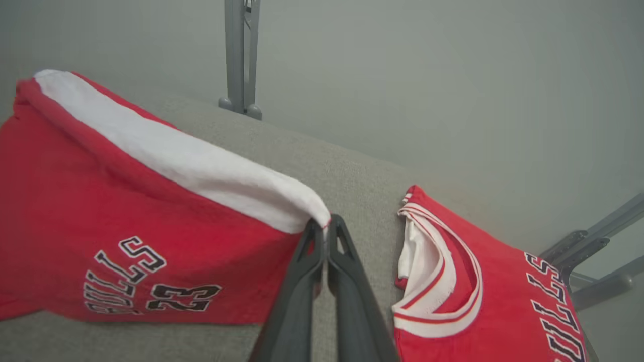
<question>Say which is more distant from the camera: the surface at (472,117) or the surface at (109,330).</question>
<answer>My answer is the surface at (472,117).</answer>
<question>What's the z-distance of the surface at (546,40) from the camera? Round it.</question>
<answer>About 43 cm from the camera.</answer>
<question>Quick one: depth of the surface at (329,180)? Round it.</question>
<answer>Approximately 30 cm.</answer>
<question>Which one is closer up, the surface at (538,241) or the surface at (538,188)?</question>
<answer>That would be the surface at (538,188).</answer>
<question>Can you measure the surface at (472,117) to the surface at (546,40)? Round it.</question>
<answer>~18 cm</answer>
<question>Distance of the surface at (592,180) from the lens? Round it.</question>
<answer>About 56 cm from the camera.</answer>
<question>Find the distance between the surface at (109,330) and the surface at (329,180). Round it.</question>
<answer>Roughly 23 cm in a straight line.</answer>
